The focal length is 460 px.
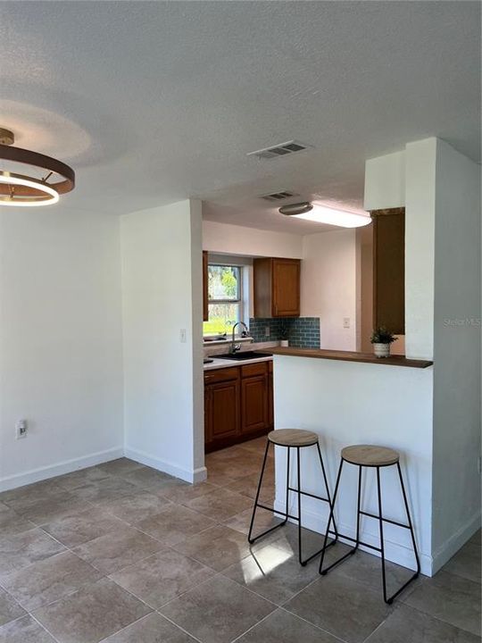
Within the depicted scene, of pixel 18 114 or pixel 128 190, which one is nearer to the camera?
pixel 18 114

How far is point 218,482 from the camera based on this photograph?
387 centimetres

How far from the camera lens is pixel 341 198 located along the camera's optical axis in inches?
152

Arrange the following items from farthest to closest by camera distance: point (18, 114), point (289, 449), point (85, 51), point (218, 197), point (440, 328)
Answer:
point (218, 197) > point (289, 449) > point (440, 328) > point (18, 114) > point (85, 51)

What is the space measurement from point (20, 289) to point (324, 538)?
299 cm

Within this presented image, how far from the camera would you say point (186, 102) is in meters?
1.99

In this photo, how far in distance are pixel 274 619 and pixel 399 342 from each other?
502 centimetres

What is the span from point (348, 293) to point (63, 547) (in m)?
3.91

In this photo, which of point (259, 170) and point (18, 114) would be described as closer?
point (18, 114)

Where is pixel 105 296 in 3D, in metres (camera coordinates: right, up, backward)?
(-1.29, 0.23, -4.41)

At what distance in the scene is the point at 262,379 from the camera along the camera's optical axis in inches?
203

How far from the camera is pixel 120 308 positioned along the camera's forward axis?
454 cm

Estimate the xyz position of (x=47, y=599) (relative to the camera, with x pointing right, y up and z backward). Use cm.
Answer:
(-98, -142, -236)

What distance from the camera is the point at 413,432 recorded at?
2.57 m

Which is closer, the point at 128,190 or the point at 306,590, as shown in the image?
the point at 306,590

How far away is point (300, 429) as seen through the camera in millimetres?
3096

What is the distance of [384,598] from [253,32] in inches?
99.5

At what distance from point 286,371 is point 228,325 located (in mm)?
2590

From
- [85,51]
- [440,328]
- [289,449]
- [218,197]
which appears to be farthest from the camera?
[218,197]

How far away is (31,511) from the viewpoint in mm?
3371

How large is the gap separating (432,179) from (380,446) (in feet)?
4.94

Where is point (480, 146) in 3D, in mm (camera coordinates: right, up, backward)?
(1344, 979, -2596)

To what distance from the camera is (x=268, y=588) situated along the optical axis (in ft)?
7.86
